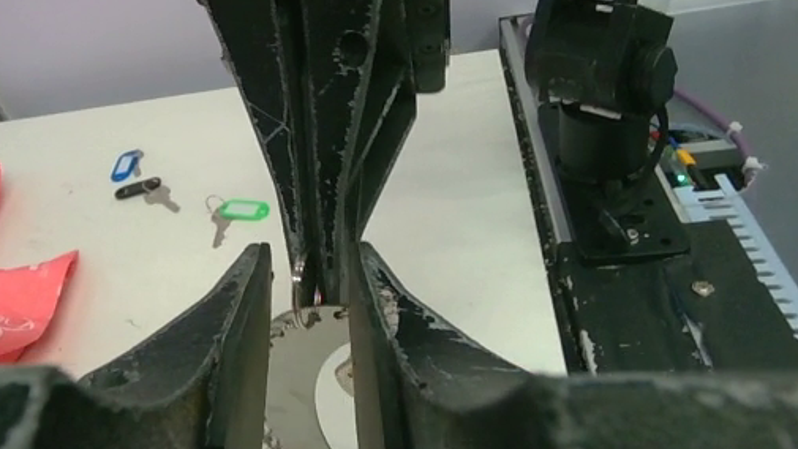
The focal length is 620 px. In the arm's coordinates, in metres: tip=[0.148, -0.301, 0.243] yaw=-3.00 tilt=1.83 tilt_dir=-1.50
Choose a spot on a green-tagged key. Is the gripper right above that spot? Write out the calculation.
Green-tagged key: at (236, 207)
Where the gripper would land: below the picture
Error right in the picture ≈ -0.131 m
Error up in the picture ≈ 0.333 m
Picture right, in the arm's axes = (cos(yaw), sin(yaw)) = (cos(-3.00), sin(-3.00)) = (-0.990, -0.141)
Picture up, in the arm's axes = (-sin(yaw), cos(yaw)) = (0.141, -0.990)
Move = error right × picture right + error up × picture up = -0.131 × (-0.990, -0.141) + 0.333 × (0.141, -0.990) = (0.177, -0.311) m
Goal = tip + move = (0.148, -0.301) + (0.177, -0.311) = (0.325, -0.612) m
Length of the move = √(0.177² + (-0.311)²) = 0.358 m
Lined up (within 0.02 m)? 0.358 ≥ 0.02, so no
